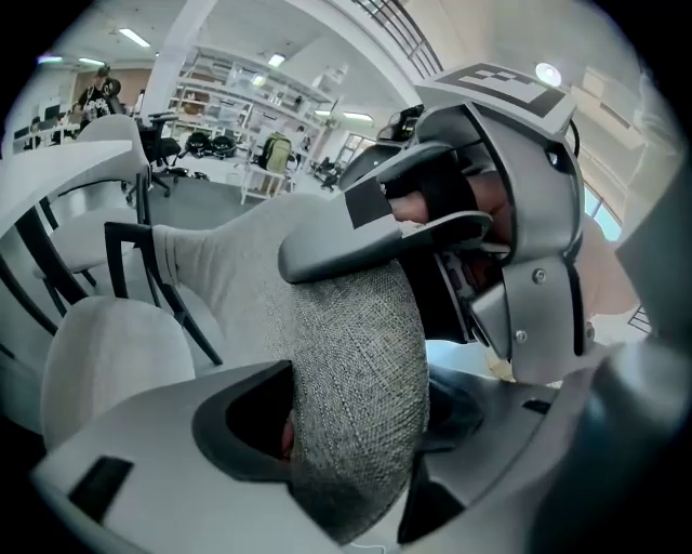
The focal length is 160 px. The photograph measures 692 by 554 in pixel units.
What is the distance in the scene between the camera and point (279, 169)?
155.5 cm

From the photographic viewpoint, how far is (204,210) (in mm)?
1190

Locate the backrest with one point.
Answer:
(357, 346)

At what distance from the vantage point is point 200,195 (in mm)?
1300

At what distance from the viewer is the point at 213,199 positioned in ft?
4.507

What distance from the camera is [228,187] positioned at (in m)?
1.710

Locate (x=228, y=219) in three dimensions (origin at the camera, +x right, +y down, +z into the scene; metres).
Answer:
(-1.085, -0.559, 1.294)

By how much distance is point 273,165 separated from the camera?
1.463m

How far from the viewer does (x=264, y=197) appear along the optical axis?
1.857 meters

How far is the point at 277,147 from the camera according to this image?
1.366 metres
